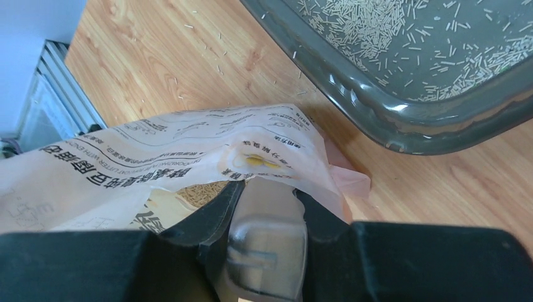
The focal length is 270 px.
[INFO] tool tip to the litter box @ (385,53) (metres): 0.202
